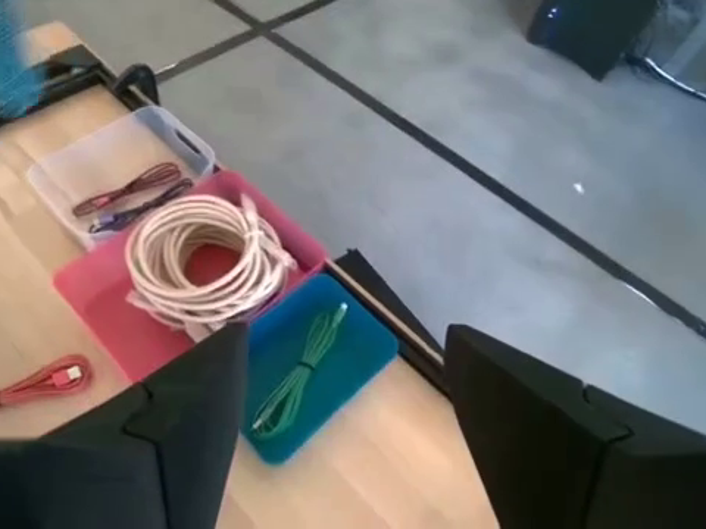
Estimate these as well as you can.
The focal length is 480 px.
Is the camera more than 1 metre away from the white coil?
No.

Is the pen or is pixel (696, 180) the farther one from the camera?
I can't find the pen in this picture.

